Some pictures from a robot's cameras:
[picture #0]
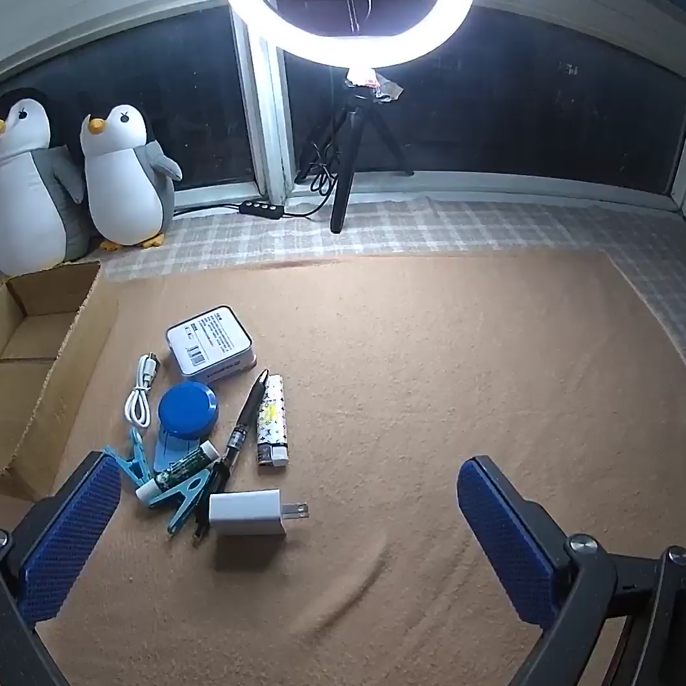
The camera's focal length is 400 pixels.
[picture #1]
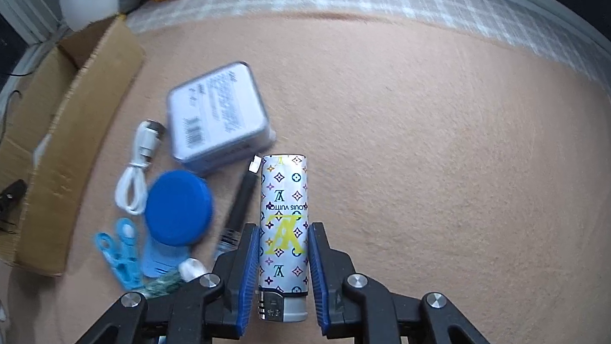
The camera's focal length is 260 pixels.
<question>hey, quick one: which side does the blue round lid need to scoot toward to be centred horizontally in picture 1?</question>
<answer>Right.</answer>
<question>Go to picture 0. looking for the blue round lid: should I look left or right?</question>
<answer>Left.</answer>
